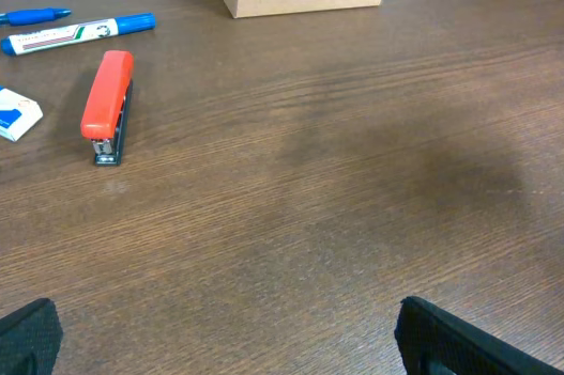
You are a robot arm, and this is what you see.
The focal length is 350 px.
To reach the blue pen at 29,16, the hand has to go left.
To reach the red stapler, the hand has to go left.
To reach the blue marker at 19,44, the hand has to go left.
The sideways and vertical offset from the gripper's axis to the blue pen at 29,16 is 19.5 cm to the left and 7.9 cm up.
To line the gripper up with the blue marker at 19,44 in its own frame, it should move 18.5 cm to the left and 5.7 cm up.
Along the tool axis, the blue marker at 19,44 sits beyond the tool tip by 25.4 cm.
